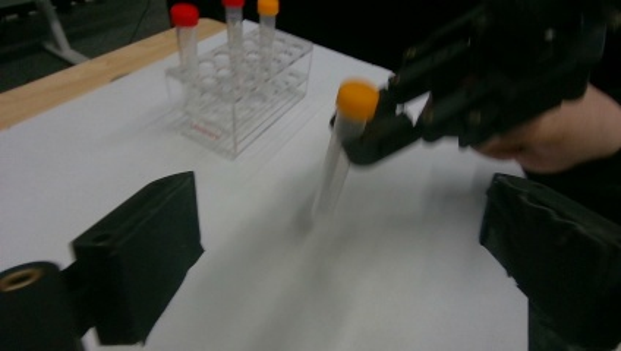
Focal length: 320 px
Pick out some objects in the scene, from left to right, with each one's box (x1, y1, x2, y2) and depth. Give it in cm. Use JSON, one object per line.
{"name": "clear plastic tube rack", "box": [167, 29, 312, 159], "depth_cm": 32.3}
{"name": "red-capped test tube", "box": [170, 3, 199, 76], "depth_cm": 26.2}
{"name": "red-capped test tube", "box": [223, 0, 245, 73], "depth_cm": 34.3}

